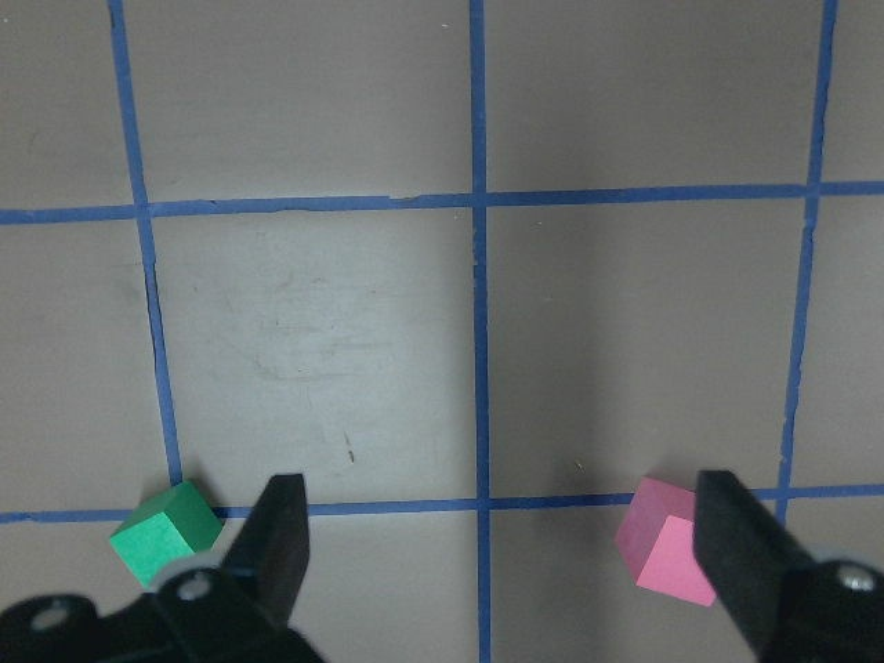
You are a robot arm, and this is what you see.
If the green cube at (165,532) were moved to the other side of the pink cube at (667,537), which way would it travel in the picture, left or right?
right

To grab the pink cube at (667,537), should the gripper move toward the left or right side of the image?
right

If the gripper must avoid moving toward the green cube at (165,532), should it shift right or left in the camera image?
right

